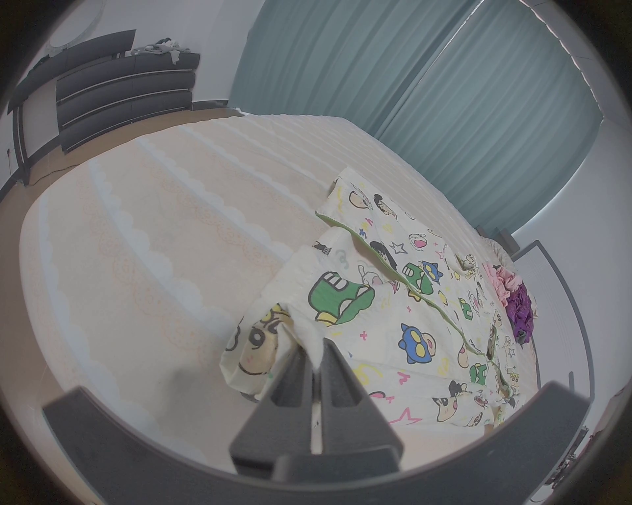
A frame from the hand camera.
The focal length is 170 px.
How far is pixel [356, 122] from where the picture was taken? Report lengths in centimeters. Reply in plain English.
Pixel [356, 122] appears at a camera distance of 124.0 centimeters.
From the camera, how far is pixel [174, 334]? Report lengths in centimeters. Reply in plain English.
Pixel [174, 334] has a depth from the camera of 7.6 centimeters.
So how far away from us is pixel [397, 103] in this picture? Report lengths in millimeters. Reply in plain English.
Along the camera's viewing axis, pixel [397, 103] is 992 millimeters out.
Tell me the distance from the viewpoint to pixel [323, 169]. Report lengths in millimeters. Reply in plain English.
The z-distance from the camera to pixel [323, 169] is 292 millimeters.
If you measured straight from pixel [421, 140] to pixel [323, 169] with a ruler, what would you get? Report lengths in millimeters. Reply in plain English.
The straight-line distance between pixel [421, 140] and pixel [323, 169] is 1415 millimeters.
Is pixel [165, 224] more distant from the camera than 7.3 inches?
no
